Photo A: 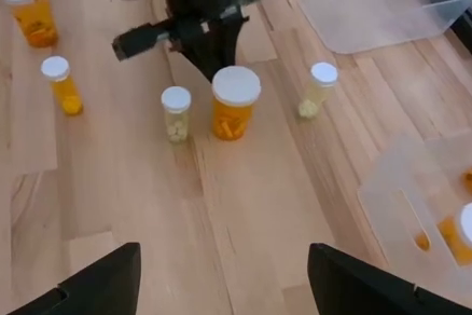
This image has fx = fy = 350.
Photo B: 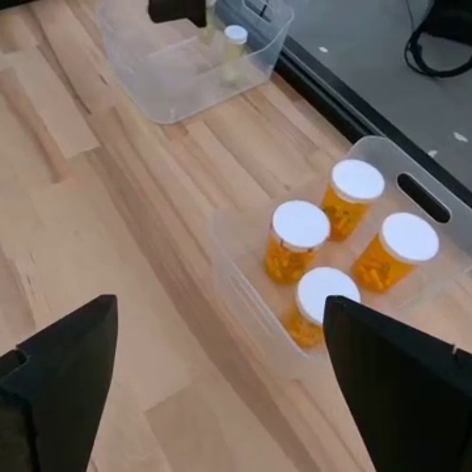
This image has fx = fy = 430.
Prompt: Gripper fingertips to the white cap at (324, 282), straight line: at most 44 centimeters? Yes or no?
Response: yes

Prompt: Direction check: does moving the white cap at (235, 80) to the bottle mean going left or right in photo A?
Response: left

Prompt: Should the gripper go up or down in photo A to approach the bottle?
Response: up

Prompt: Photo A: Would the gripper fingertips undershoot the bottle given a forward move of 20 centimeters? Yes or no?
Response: yes

